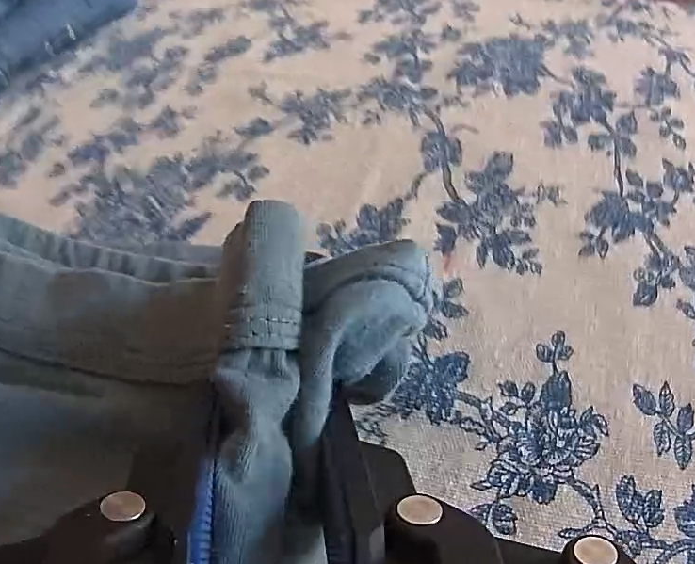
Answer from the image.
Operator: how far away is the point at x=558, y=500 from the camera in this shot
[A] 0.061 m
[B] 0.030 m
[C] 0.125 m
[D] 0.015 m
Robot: [C]
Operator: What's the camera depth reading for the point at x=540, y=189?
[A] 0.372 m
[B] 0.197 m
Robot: [B]
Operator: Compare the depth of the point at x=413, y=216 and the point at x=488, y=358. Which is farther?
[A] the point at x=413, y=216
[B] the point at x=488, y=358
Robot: [A]
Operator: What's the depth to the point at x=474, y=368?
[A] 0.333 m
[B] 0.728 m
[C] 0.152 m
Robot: [C]
